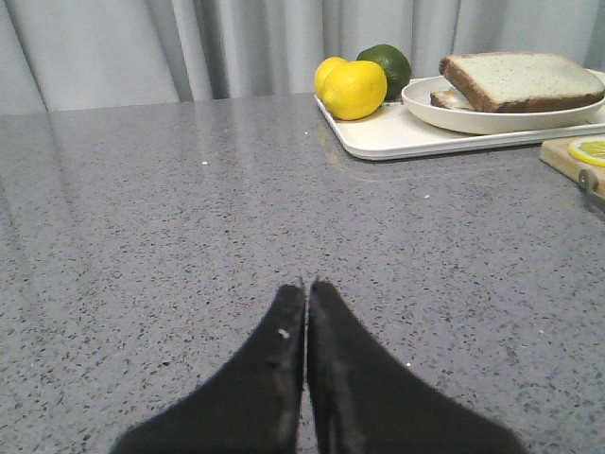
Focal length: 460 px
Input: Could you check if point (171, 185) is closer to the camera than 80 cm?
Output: Yep
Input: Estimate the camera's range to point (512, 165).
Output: 38.9 cm
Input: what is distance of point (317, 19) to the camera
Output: 65.1 cm
